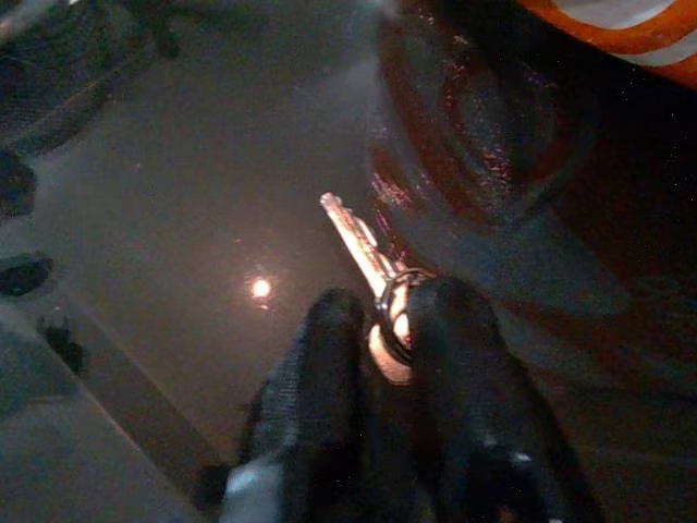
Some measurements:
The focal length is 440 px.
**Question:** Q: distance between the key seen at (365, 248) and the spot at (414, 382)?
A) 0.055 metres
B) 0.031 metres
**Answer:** A

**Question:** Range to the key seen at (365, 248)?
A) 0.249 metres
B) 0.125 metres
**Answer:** B

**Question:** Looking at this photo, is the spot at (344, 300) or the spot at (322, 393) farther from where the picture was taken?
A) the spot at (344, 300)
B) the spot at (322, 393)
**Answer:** A

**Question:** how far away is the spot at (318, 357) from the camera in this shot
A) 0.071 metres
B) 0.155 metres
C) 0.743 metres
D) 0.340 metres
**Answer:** A

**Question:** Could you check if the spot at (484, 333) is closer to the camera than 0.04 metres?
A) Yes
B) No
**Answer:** B

